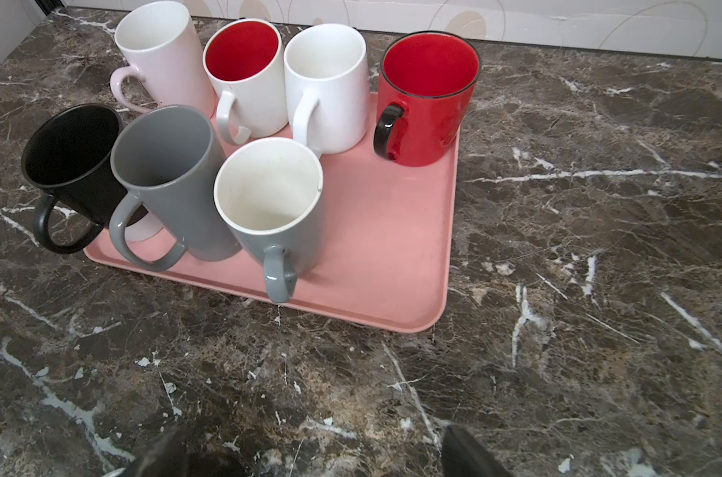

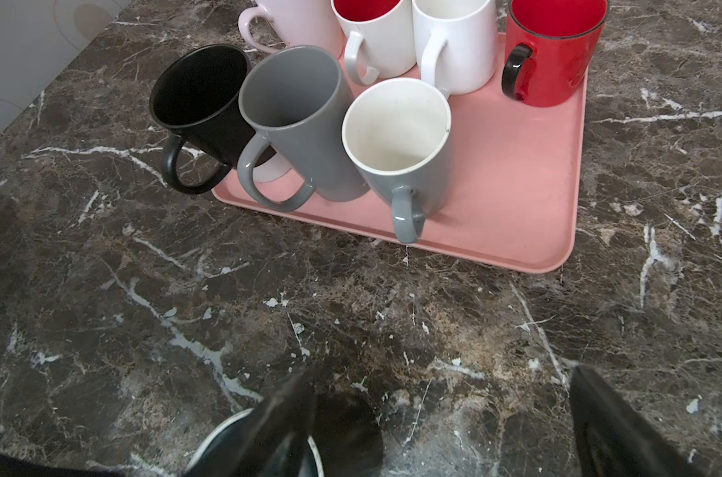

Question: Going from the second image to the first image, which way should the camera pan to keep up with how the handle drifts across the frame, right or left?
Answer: left

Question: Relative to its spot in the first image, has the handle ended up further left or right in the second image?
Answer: right

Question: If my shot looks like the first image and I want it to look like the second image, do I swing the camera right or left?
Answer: left

